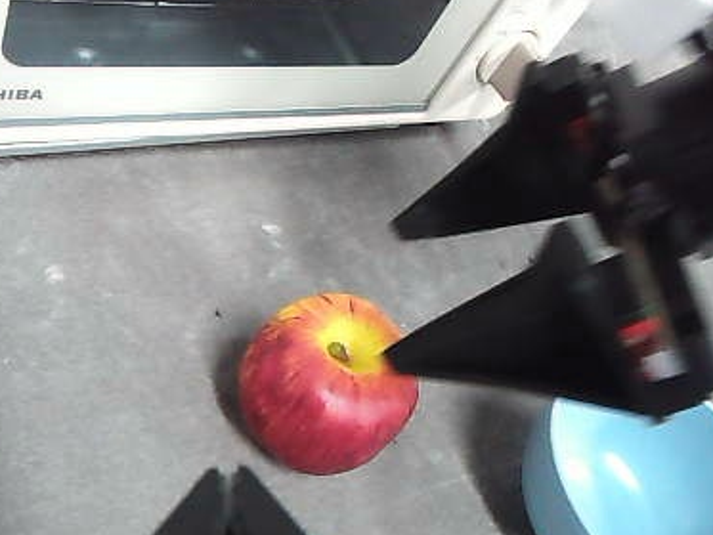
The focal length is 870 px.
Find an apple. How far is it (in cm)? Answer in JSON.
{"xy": [327, 385], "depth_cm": 33.7}
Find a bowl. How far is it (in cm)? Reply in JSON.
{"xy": [652, 511], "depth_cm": 42.3}
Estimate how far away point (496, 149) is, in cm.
34.8
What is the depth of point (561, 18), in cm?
47.7
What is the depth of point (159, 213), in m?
0.444
